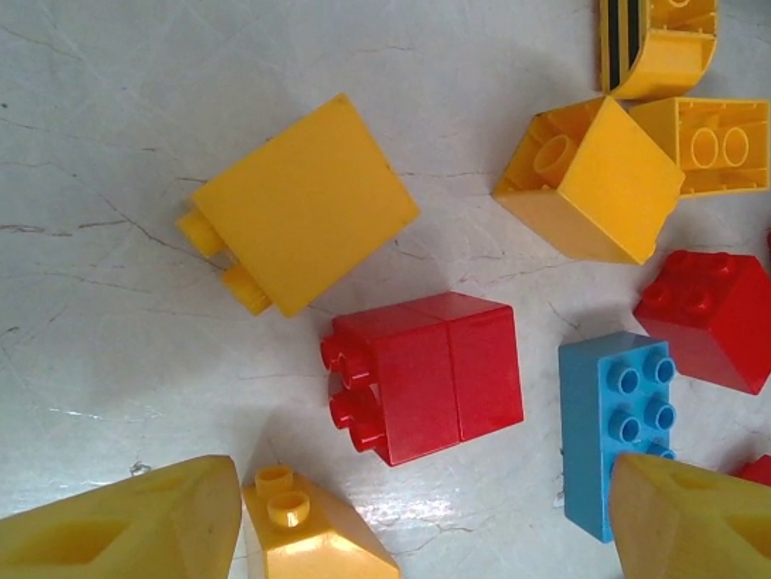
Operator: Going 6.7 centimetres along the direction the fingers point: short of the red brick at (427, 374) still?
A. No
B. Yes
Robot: A. No
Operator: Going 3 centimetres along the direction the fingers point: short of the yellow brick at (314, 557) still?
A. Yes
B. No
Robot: B. No
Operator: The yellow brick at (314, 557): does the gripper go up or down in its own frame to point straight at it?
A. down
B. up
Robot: A. down
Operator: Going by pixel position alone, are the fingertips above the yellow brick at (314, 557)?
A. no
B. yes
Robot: B. yes
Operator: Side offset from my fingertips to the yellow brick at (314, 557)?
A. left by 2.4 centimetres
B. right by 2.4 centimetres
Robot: A. left by 2.4 centimetres
